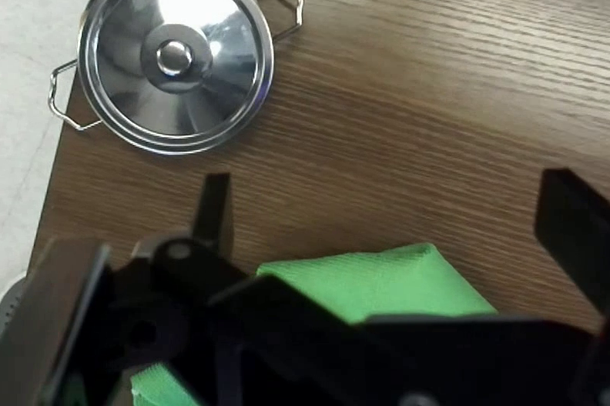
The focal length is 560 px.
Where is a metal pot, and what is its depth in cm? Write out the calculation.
Location: (173, 62)
Endpoints: (88, 5), (267, 94)
Span in pixels = √((267 − 88)² + (94 − 5)²) = 200 px
True span ≈ 10.7 cm
Depth = focal length × true span ÷ span in pixels = 560 × 10.7 ÷ 200 = 30.0 cm
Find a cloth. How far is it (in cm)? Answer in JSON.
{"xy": [403, 280], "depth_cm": 30.9}
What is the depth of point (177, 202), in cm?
34.0
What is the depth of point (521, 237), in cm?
33.2
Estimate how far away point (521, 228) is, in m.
0.332
